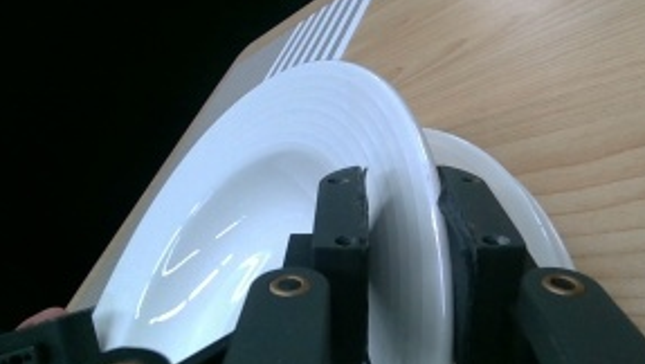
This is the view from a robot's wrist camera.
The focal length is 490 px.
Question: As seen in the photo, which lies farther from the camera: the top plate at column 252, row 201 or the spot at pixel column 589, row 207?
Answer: the top plate at column 252, row 201

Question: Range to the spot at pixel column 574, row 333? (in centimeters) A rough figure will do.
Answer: ~6cm

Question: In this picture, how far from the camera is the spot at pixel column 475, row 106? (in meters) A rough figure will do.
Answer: ~0.23m

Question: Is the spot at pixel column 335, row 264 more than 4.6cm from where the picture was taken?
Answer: yes

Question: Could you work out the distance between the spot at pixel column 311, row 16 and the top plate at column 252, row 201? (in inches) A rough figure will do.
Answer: ~16in

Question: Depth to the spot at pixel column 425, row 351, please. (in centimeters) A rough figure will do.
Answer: ~8cm

